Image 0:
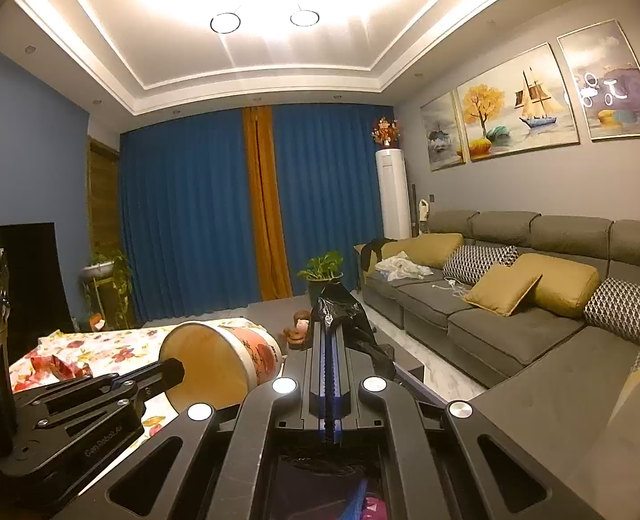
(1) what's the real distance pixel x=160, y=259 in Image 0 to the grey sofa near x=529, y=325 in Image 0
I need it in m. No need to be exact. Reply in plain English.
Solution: The distance is about 3.5 m.
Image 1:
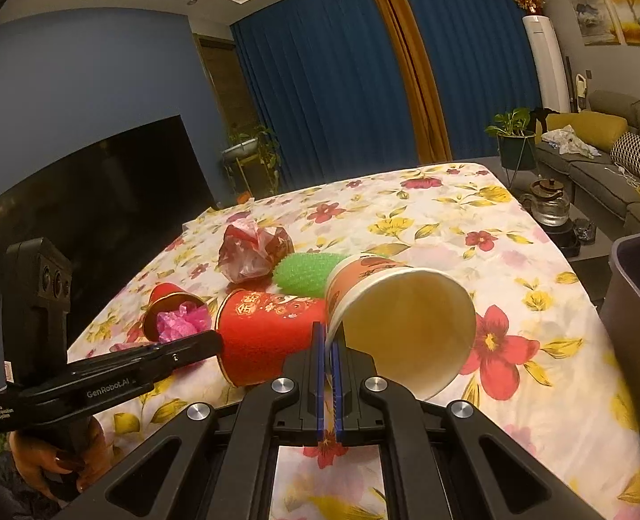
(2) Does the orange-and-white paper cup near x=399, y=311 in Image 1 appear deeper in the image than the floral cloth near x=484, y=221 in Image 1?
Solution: No
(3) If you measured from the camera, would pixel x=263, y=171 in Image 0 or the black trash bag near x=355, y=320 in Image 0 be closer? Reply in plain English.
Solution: The black trash bag near x=355, y=320 in Image 0 is nearer.
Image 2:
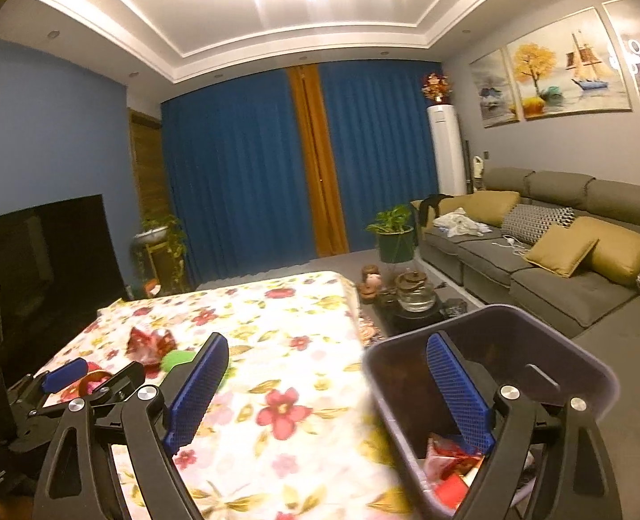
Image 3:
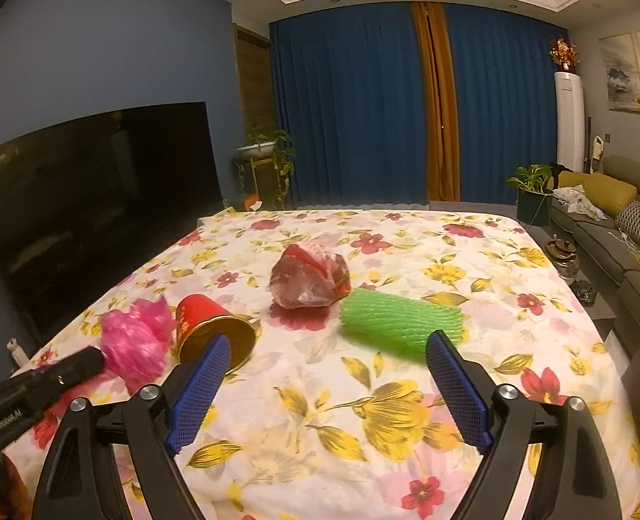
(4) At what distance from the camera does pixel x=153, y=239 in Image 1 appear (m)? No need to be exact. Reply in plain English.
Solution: Approximately 1.3 m.
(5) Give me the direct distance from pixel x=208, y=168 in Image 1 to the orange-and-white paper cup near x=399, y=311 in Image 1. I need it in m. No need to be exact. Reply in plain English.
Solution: It comes to 2.2 m.
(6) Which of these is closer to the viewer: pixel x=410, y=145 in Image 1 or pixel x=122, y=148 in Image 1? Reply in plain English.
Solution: Pixel x=122, y=148 in Image 1 is nearer.
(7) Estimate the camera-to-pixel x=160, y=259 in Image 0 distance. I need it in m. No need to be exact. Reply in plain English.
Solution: Depth: 2.9 m.
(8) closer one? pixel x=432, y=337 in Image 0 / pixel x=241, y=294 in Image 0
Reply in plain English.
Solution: Pixel x=432, y=337 in Image 0, I think.
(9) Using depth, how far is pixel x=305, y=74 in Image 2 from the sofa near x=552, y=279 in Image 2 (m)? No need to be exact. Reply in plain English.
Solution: Roughly 3.2 m in a straight line.
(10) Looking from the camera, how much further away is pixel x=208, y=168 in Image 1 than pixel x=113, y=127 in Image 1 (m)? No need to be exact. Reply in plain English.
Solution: Around 0.9 m, I think.
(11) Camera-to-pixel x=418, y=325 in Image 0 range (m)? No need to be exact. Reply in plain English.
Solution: Depth: 1.8 m.
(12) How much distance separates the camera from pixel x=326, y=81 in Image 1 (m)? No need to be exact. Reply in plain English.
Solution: About 2.5 m from the camera.
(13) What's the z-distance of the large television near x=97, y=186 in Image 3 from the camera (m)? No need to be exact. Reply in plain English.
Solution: Looks like 0.9 m.
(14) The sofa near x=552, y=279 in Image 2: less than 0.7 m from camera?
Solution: No
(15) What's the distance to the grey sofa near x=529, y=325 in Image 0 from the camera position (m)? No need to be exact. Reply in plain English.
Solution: 1.0 m from the camera.
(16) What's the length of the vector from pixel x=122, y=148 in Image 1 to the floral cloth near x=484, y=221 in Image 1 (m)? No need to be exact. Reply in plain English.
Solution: About 1.6 m.
